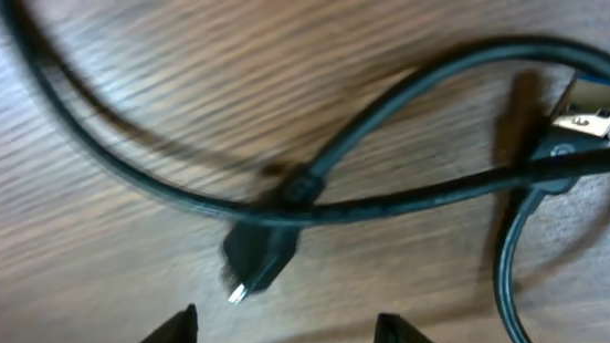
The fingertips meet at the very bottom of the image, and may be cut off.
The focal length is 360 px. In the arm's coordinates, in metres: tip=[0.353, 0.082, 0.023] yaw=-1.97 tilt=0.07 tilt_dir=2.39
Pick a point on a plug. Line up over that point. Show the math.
Plug: at (261, 247)
Where the gripper would land: (292, 262)
Offset right in the image ≈ -0.010 m
Offset up in the image ≈ 0.006 m
Image right, in the arm's axes = (cos(yaw), sin(yaw)) = (cos(-1.97), sin(-1.97)) = (-0.389, -0.921)
Image up, in the arm's axes = (-sin(yaw), cos(yaw)) = (0.921, -0.389)
Move = offset right × image right + offset up × image up = -0.010 × (-0.389, -0.921) + 0.006 × (0.921, -0.389) = (0.009, 0.007) m
New position = tip + move = (0.353, 0.082) + (0.009, 0.007) = (0.362, 0.089) m
Length of the move = √(0.009² + 0.007²) = 0.011 m
Lined up to begin with (within 0.02 m)? 0.011 < 0.02, so yes
